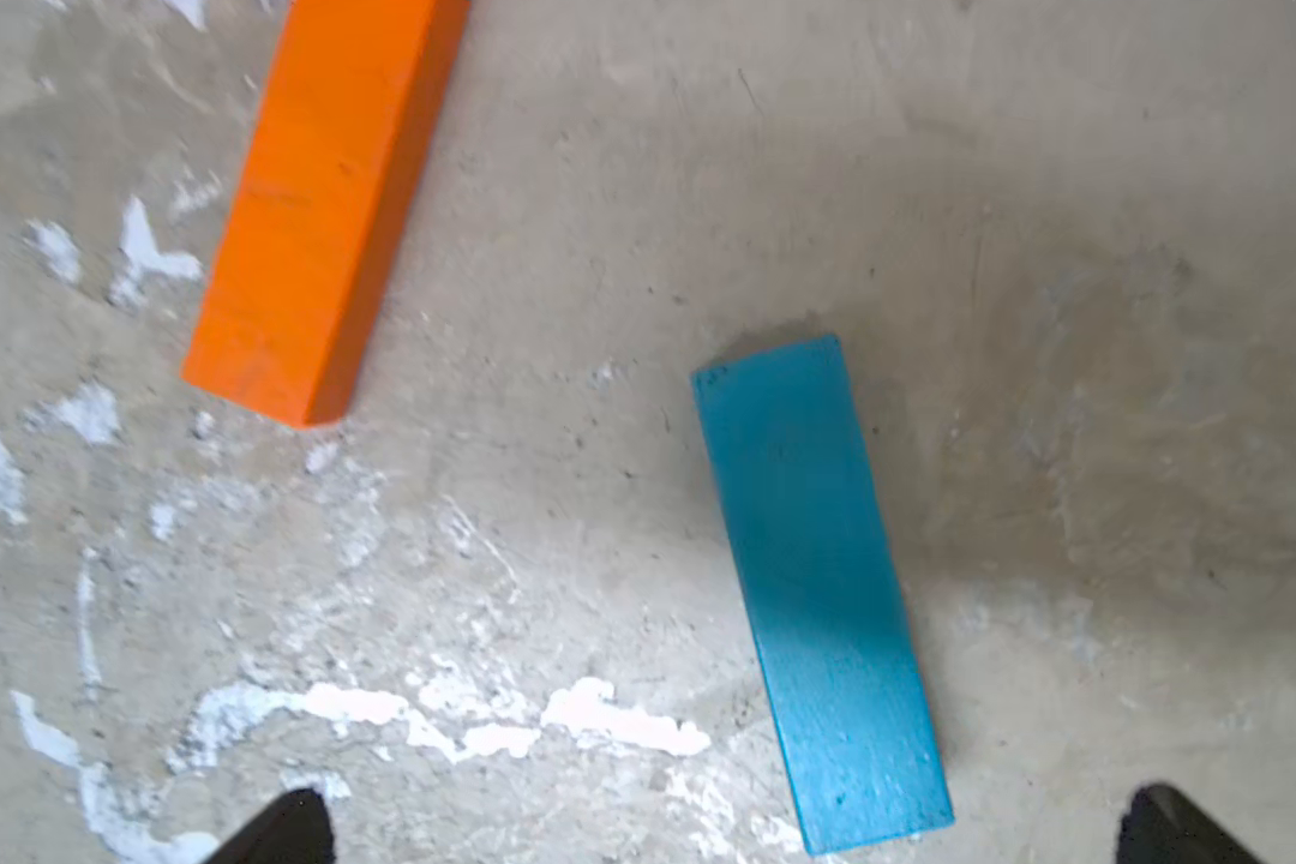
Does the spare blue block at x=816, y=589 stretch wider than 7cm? no
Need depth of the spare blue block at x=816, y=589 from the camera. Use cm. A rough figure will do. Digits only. 15
